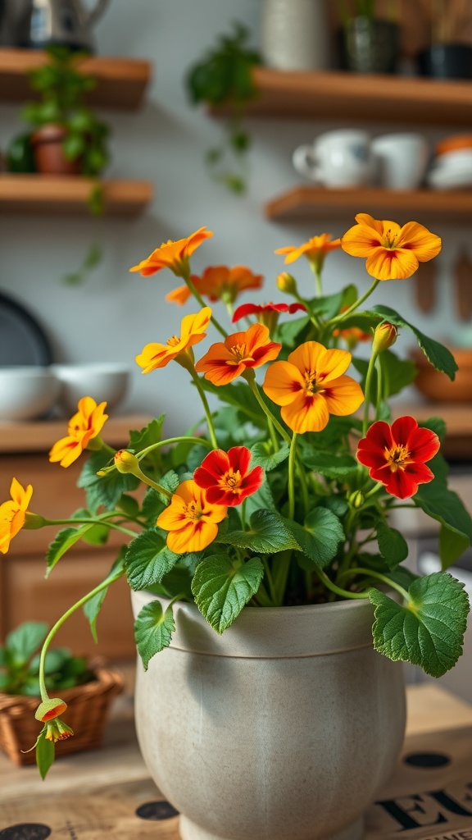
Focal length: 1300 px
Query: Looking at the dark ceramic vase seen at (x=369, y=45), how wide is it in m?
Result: 0.10 m
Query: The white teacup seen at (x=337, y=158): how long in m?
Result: 0.13 m
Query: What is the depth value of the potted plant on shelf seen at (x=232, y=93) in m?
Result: 2.07 m
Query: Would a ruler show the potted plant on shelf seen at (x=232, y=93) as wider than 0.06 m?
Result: Yes
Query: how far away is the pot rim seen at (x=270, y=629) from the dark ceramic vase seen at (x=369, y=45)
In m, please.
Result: 1.37 m
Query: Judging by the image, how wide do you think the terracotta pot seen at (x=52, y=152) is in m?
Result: 0.08 m
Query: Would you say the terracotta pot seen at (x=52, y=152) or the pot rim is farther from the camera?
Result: The terracotta pot
